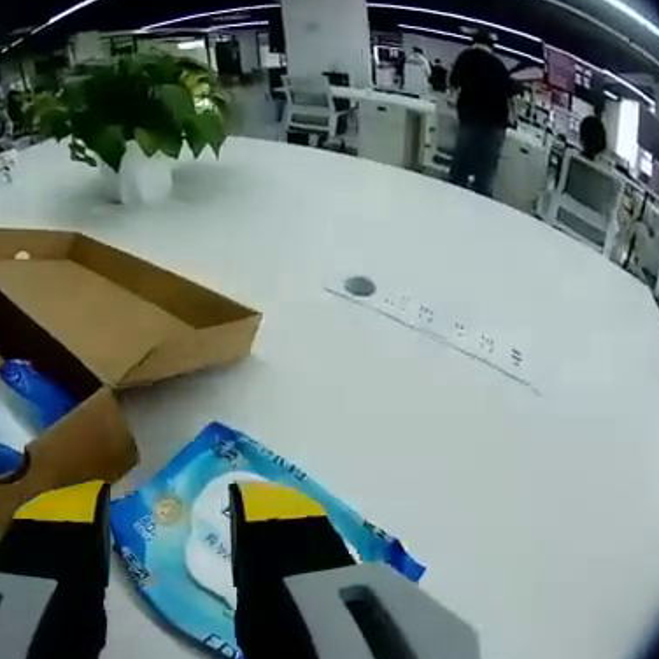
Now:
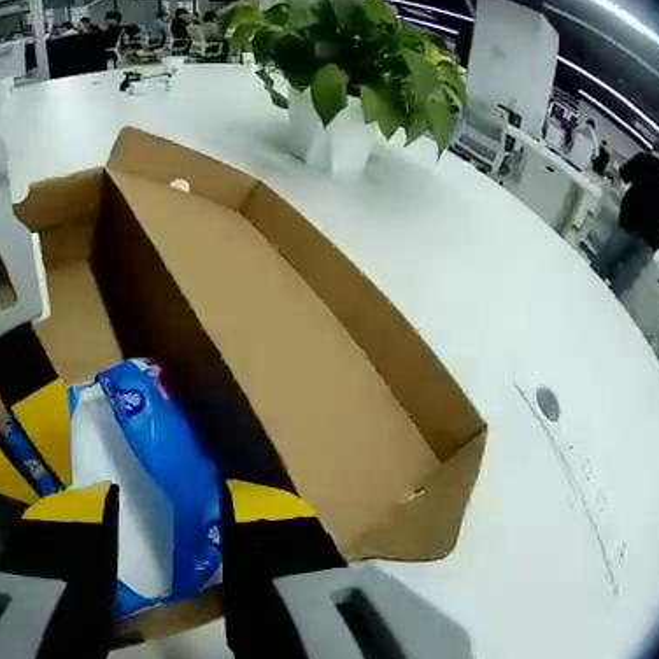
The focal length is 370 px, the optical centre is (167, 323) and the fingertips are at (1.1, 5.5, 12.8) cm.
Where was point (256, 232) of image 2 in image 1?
[83, 268]
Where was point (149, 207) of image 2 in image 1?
[3, 277]
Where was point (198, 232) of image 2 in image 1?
[41, 282]
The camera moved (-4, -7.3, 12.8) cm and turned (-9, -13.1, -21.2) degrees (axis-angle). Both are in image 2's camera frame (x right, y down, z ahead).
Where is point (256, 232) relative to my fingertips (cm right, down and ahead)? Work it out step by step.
Match in image 1: (83, 268)
Lens distortion: too large to triangulate
Depth by eye ≈ 32.7 cm
Right of the camera ≈ 8.2 cm
Down from the camera ≈ -8.4 cm
Offset = (right, down, depth) − fingertips = (8.2, -8.4, 32.7) − (1.1, 5.5, 12.8) = (7.1, -13.9, 19.9) cm
Between the fingers? no
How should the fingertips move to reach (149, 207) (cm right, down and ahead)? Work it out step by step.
Match in image 1: (3, 277)
Lens distortion: too large to triangulate
Depth by eye ≈ 24.3 cm
Right of the camera ≈ -1.2 cm
Down from the camera ≈ -7.9 cm
Offset = (right, down, depth) − fingertips = (-1.2, -7.9, 24.3) − (1.1, 5.5, 12.8) = (-2.3, -13.4, 11.5) cm
Between the fingers? no
